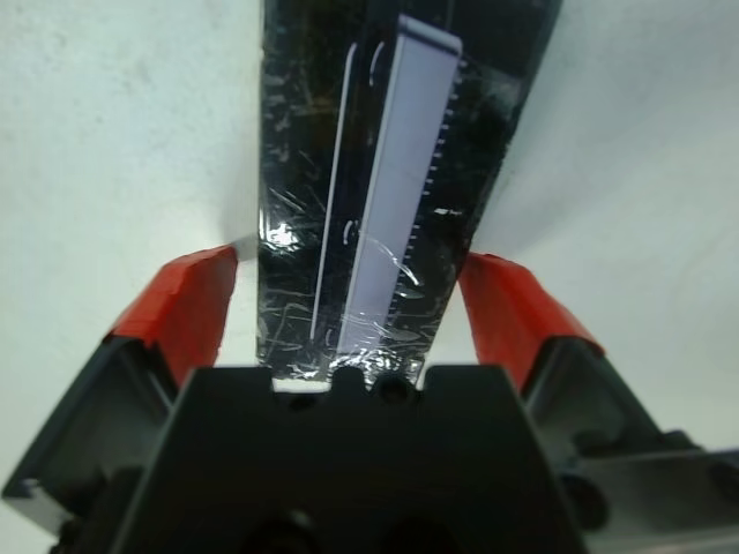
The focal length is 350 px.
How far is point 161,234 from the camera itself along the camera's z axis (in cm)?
13.4

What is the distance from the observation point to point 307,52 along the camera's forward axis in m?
0.075

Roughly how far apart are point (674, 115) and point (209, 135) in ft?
0.484

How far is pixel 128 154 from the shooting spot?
0.116 metres

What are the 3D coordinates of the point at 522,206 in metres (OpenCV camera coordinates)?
(0.063, -0.030, 0.125)

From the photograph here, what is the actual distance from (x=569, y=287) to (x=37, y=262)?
22.0 cm

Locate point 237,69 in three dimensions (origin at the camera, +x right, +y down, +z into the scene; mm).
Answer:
(-31, -63, 99)

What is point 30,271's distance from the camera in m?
0.146

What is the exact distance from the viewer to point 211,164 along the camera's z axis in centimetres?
11.7

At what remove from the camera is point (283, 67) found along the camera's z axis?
7.7cm

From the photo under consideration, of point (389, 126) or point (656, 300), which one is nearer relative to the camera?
point (389, 126)

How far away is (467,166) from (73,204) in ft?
0.450

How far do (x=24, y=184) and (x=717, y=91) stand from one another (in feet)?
0.764

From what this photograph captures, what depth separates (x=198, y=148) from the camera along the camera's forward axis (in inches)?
4.49

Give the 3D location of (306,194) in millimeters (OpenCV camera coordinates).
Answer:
(-11, -26, 92)

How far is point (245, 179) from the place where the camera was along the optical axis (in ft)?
0.390

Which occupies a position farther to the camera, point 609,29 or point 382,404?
point 609,29

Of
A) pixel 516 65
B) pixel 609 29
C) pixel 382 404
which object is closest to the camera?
pixel 382 404

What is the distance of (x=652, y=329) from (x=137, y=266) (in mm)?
221

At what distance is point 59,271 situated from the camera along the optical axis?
14.6cm

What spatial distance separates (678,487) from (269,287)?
98 millimetres

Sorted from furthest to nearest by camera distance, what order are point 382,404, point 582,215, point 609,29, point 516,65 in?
1. point 582,215
2. point 609,29
3. point 516,65
4. point 382,404
